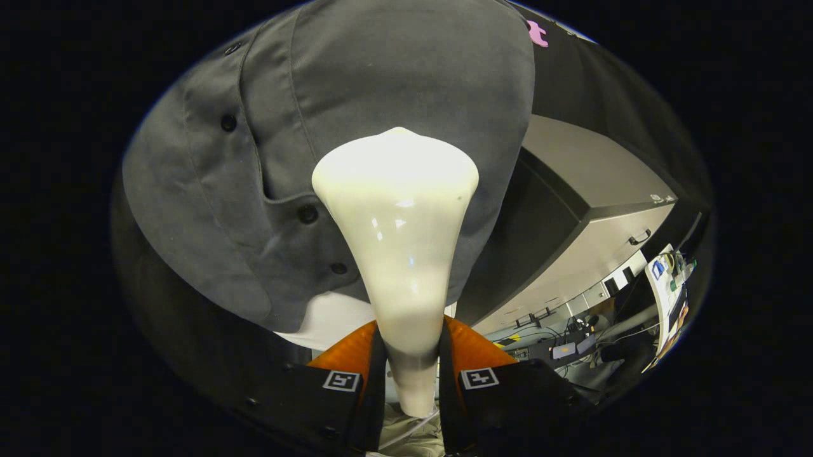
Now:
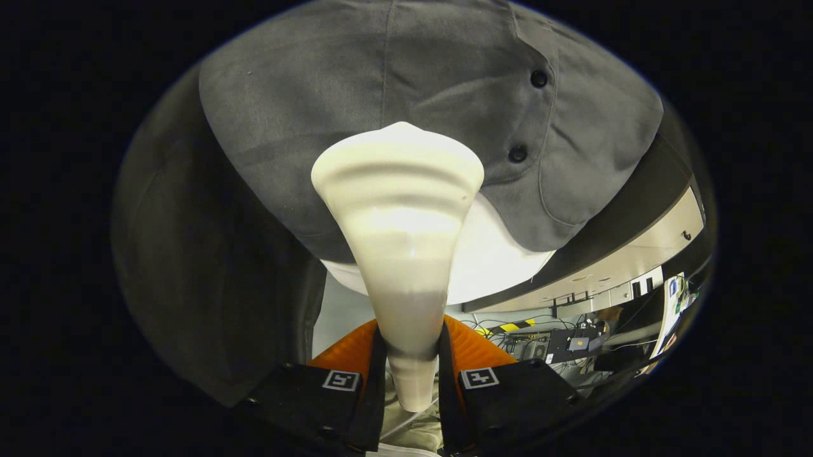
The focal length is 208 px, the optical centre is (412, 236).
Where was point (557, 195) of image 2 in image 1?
hidden
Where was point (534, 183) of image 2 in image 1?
hidden
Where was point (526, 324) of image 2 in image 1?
[510, 340]
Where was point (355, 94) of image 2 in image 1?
[242, 265]
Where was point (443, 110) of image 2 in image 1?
[286, 265]
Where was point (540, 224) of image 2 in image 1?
hidden
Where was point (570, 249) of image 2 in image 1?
[475, 297]
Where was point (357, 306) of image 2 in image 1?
hidden
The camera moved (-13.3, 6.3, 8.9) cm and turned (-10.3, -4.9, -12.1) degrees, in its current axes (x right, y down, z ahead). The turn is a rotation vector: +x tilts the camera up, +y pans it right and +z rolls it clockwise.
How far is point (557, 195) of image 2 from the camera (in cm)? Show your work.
Match in image 1: hidden, so can't triangulate
Depth ≈ 16.0 cm
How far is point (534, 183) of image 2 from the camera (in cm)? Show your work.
Match in image 1: hidden, so can't triangulate
Depth ≈ 15.4 cm
